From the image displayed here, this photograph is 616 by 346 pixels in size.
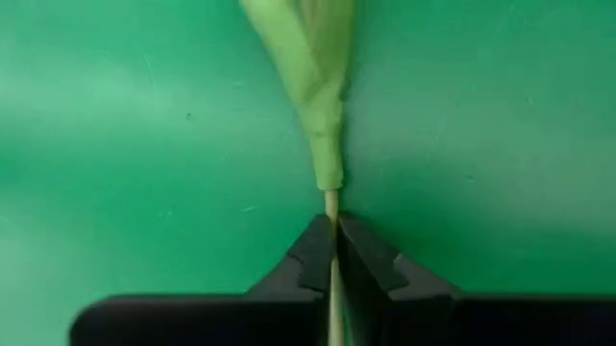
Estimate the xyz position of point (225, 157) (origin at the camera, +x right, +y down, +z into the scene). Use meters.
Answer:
(-0.028, -0.004, 0.107)

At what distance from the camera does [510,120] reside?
0.090 metres

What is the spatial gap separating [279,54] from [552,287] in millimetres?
102

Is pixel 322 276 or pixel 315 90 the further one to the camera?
pixel 315 90

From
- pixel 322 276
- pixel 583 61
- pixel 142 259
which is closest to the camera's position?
pixel 322 276

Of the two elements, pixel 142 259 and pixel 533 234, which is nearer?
pixel 533 234

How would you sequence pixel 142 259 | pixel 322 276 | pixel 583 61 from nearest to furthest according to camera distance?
pixel 322 276 → pixel 583 61 → pixel 142 259

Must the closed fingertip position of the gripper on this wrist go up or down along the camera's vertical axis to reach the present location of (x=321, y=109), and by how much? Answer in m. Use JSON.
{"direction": "up", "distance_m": 0.036}

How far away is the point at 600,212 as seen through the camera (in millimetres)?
84

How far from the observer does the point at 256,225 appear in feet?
0.347

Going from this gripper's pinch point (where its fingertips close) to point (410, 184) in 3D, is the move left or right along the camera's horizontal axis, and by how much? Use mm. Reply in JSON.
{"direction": "right", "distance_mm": 22}

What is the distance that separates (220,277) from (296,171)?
0.154 ft

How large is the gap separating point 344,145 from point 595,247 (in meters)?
0.074

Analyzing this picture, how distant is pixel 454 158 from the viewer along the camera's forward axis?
0.310 feet

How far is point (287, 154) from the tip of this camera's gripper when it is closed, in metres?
0.030

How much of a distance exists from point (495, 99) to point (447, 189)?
0.098 feet

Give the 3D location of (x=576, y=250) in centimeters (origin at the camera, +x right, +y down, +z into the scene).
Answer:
(7.4, 2.2, 8.5)

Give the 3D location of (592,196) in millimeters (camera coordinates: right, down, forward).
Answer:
(77, 8, 84)

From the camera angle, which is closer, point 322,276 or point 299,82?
point 322,276

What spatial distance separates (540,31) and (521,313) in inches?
3.45

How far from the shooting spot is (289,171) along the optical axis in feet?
0.334

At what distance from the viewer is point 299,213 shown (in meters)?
0.102

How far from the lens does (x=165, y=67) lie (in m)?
0.111

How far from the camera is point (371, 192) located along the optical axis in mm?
102

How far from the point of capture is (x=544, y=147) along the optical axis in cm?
8.8

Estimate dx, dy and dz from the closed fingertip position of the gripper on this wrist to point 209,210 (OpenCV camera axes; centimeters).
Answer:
(-4.5, -0.4, 0.1)

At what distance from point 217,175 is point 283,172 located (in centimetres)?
2.4
